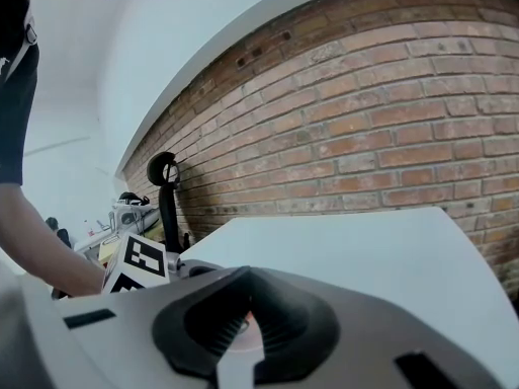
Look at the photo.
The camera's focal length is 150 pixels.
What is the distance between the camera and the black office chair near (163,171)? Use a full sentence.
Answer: The estimated depth of the black office chair near (163,171) from the camera is 0.706 meters.
